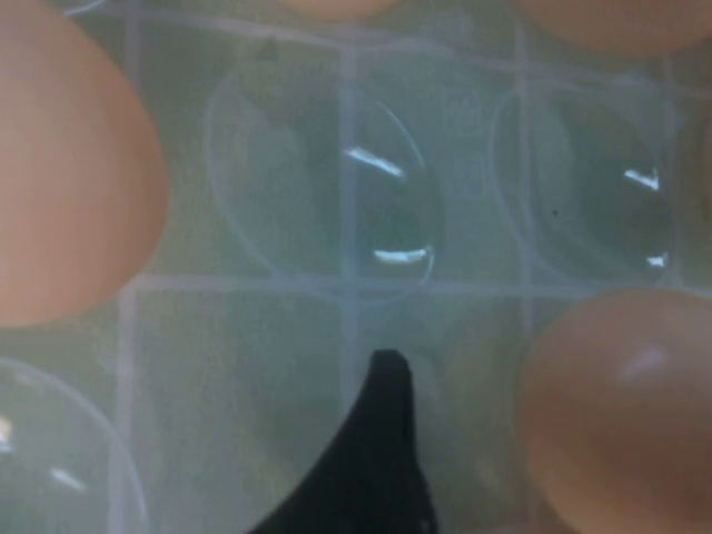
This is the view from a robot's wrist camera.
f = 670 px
how about the surface at [648, 195], is it farther than 0.13 meters from the camera -> Yep
how about the surface at [576, 125], is it farther than 0.1 meters from the camera -> Yep
how about the surface at [464, 28], is it farther than 0.38 meters from the camera -> Nope
